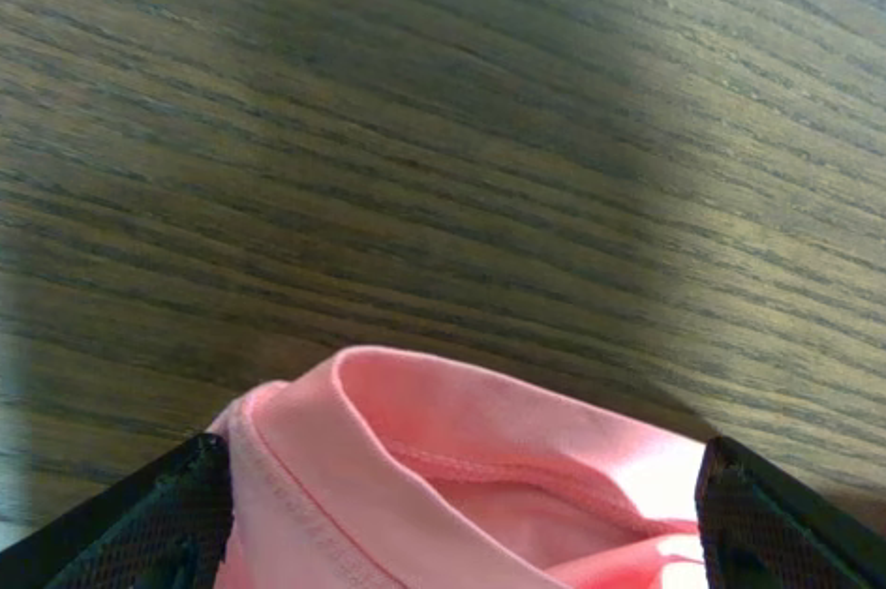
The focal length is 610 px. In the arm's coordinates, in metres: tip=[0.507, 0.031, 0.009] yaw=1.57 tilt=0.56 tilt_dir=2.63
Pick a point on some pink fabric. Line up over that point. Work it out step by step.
Pink fabric: at (550, 494)
Going straight down, the gripper lands at: (428, 443)
Error right in the image ≈ 0.025 m
Error up in the image ≈ -0.012 m
Image right, in the arm's axes = (cos(yaw), sin(yaw)) = (cos(1.57), sin(1.57)) = (0.001, 1.000)
Image up, in the arm's axes = (-sin(yaw), cos(yaw)) = (-1.000, 0.001)
Move = error right × image right + error up × image up = 0.025 × (0.001, 1.000) + (-0.012) × (-1.000, 0.001) = (0.012, 0.025) m
Goal = tip + move = (0.507, 0.031) + (0.012, 0.025) = (0.519, 0.056) m
Length of the move = √(0.012² + 0.025²) = 0.028 m
Already lined up (within 0.02 m)? 0.028 ≥ 0.02, so no
